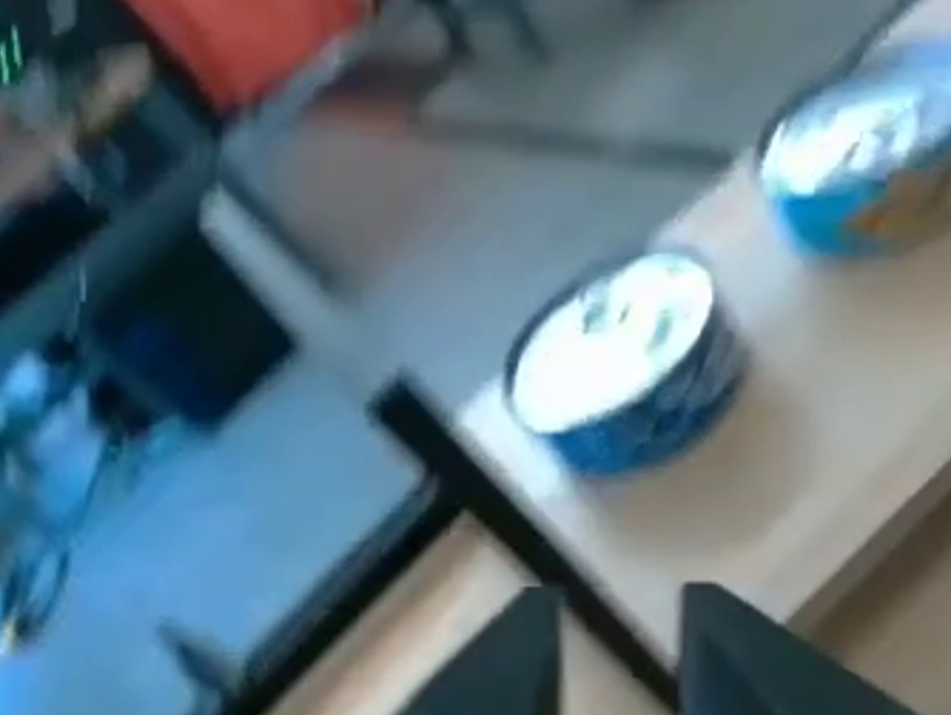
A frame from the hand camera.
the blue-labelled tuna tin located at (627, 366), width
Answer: 0.078m.
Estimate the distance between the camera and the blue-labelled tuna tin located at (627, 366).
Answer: 0.317m.
